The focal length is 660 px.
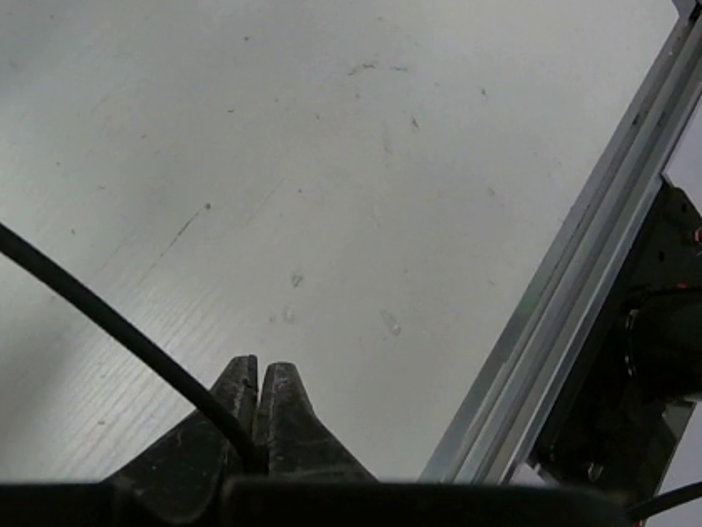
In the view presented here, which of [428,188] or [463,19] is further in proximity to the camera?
[463,19]

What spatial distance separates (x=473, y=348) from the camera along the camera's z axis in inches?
12.90

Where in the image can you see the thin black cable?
[15,250]

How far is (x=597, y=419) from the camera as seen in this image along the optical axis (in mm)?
364

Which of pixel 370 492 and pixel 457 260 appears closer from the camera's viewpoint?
pixel 370 492

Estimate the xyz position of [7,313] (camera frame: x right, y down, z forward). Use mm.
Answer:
(-115, 17, 208)

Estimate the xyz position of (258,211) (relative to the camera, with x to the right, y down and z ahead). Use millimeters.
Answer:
(-38, -21, 266)

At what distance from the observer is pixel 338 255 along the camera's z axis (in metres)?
0.287

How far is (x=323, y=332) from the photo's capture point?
27.9 centimetres

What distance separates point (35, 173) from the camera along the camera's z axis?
0.717ft

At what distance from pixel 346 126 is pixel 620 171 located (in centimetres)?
20.7

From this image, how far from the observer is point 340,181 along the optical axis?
0.292m

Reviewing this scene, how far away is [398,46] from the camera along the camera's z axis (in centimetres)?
31.9

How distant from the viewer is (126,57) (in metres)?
0.241

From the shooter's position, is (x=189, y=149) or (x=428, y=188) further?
(x=428, y=188)

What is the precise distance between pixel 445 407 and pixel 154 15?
0.695 ft

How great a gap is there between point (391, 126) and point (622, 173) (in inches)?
7.25

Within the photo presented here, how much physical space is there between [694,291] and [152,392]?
29.2 cm
